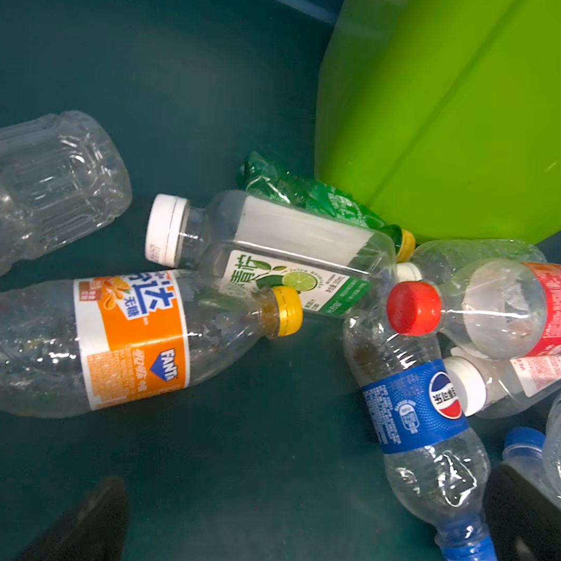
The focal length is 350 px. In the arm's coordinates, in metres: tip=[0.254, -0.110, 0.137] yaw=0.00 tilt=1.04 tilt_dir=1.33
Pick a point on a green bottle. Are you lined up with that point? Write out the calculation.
Green bottle: pixel (267, 179)
Spot straight below the gripper: (210, 495)
Gap right in the image ≈ 0.006 m
Gap up in the image ≈ 0.171 m
Image right, in the arm's axes = (cos(yaw), sin(yaw)) = (cos(0.00), sin(0.00)) = (1.000, 0.000)
Image up, in the arm's axes = (-sin(yaw), cos(yaw)) = (0.000, 1.000)
Move = gap right × image right + gap up × image up = 0.006 × (1.000, 0.000) + 0.171 × (0.000, 1.000) = (0.006, 0.171) m
New position = tip + move = (0.254, -0.110) + (0.006, 0.171) = (0.260, 0.061) m
Length of the move = √(0.006² + 0.171²) = 0.171 m
Lined up (within 0.02 m)? 0.171 ≥ 0.02, so no
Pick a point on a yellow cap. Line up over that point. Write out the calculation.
Yellow cap: pixel (288, 299)
Spot straight below the gripper: (210, 495)
Gap right in the image ≈ 0.027 m
Gap up in the image ≈ 0.096 m
Image right, in the arm's axes = (cos(yaw), sin(yaw)) = (cos(0.00), sin(0.00)) = (1.000, 0.000)
Image up, in the arm's axes = (-sin(yaw), cos(yaw)) = (0.000, 1.000)
Move = gap right × image right + gap up × image up = 0.027 × (1.000, 0.000) + 0.096 × (0.000, 1.000) = (0.027, 0.096) m
New position = tip + move = (0.254, -0.110) + (0.027, 0.096) = (0.281, -0.014) m
Length of the move = √(0.027² + 0.096²) = 0.100 m
Already lined up (within 0.02 m)? 0.100 ≥ 0.02, so no
